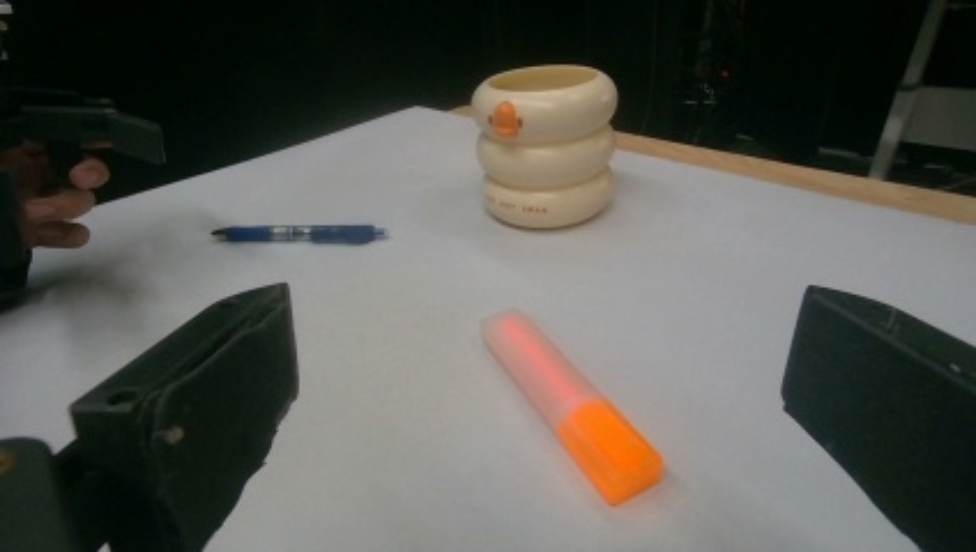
Prompt: If someone said the highlighter at (618, 461) is farther from the camera than the cup at (544, 106), would they be right or wrong?
Response: wrong

Prompt: Suppose the blue pen at (357, 235) was accidentally set down in the highlighter at (618, 461)'s spot. To return it, should it go right or left in this view?
Response: left

Prompt: Moving straight from the camera at a steady speed, which of the cup at (544, 106) or the highlighter at (618, 461) would be reached sooner?
Response: the highlighter

Prompt: Shifting my gaze from the highlighter at (618, 461) to the blue pen at (357, 235) in this shot, do my eyes move left or right?
Response: left

Prompt: To drag a selection box from the center of the cup at (544, 106) to the center of the blue pen at (357, 235) in top-origin pixel coordinates, would the y displacement be negative or positive?
Response: positive

